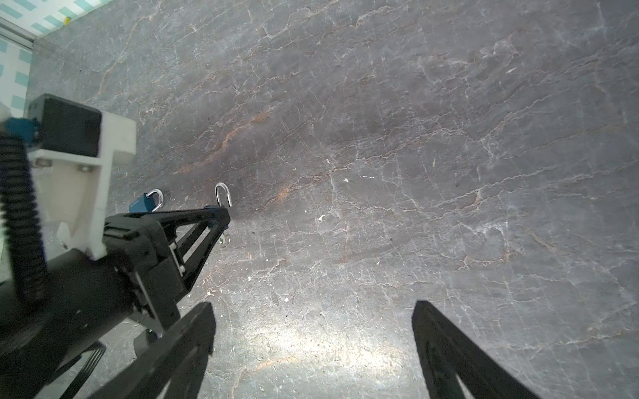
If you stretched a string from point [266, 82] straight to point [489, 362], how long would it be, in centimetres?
approximately 31.1 cm

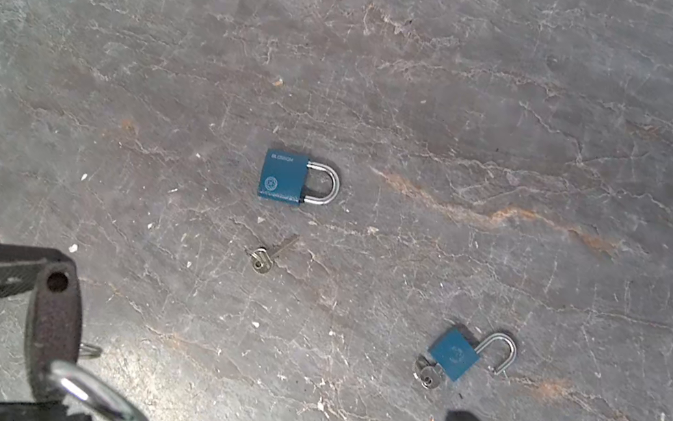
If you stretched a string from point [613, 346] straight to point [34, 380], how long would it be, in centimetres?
approximately 35.3 cm

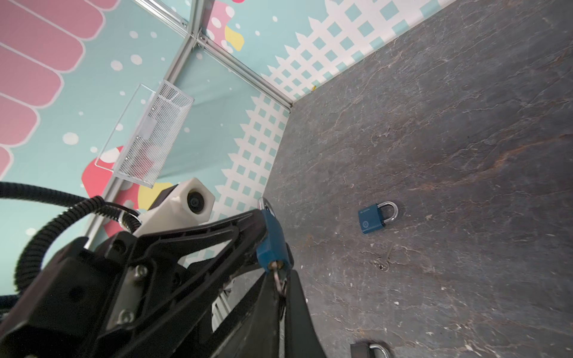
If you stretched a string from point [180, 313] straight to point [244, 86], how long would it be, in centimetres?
approximately 81.5 cm

